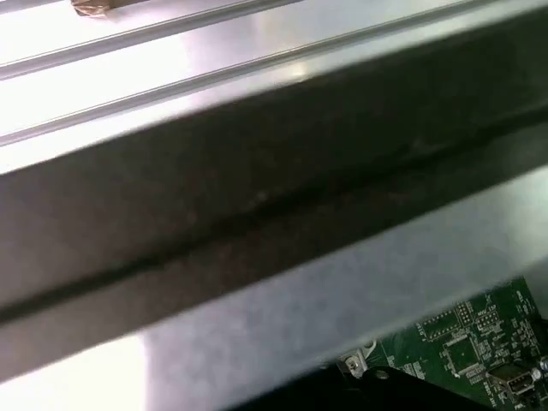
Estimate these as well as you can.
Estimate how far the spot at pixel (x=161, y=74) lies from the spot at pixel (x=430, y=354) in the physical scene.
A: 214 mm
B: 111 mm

A: 214 mm

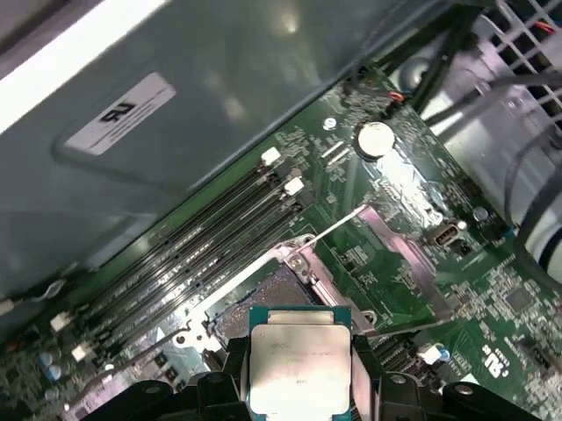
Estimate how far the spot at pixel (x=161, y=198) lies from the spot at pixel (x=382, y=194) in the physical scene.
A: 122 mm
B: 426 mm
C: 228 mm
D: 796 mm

A: 122 mm

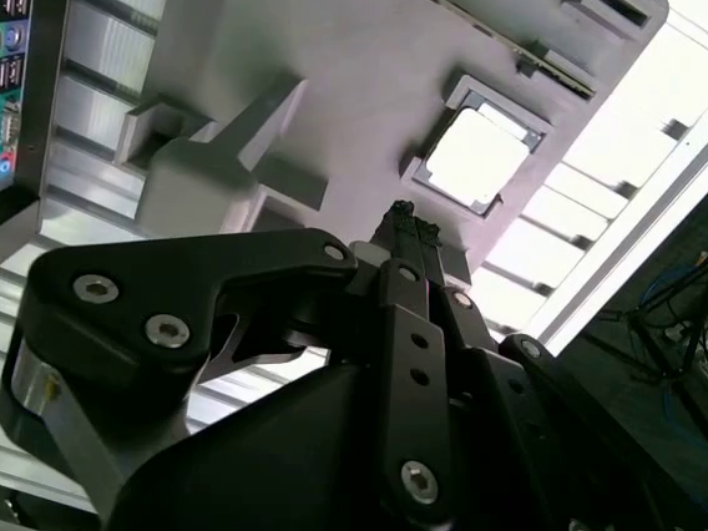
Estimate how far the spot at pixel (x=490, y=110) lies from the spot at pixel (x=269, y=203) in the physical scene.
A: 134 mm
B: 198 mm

A: 134 mm

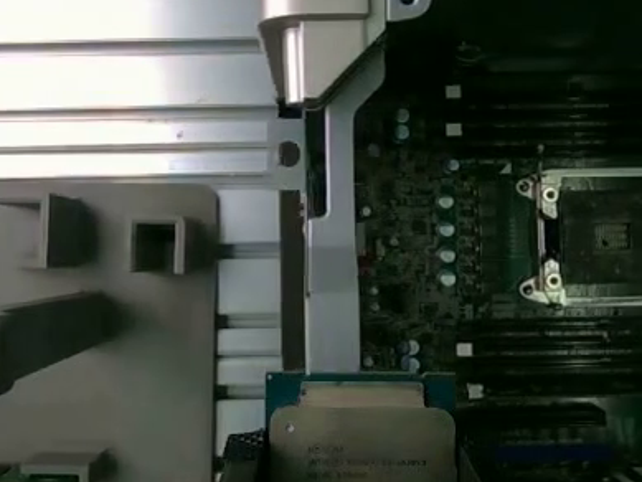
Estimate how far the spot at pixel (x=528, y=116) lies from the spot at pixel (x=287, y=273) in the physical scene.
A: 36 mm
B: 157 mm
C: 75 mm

B: 157 mm

